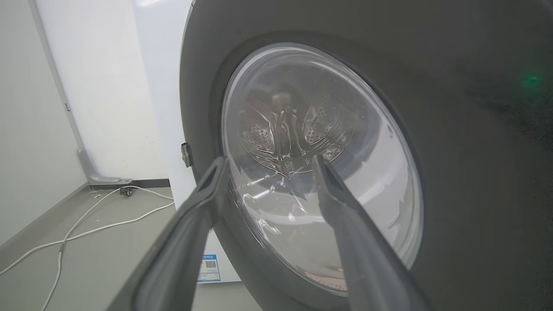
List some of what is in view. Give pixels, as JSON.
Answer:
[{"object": "washing machine door", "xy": [475, 151]}]

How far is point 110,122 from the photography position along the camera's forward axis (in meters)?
1.002

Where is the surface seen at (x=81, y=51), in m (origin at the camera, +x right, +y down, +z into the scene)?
(-0.820, -0.422, 0.863)

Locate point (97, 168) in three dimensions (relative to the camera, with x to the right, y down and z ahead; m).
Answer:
(-0.934, 0.096, 1.093)

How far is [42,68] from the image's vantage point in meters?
0.831

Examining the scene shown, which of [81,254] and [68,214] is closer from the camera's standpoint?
[81,254]

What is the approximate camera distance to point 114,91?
942 mm

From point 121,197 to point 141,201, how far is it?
5.15 inches

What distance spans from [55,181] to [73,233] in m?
0.254

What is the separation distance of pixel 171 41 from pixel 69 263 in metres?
0.876

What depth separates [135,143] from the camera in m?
1.054

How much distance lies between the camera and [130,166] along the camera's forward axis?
1.106 m

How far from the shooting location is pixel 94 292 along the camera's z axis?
24.26 inches

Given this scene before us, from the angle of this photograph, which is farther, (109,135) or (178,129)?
(109,135)

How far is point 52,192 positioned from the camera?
883 mm

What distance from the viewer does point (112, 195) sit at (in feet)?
3.579

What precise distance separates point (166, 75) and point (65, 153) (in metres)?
0.979
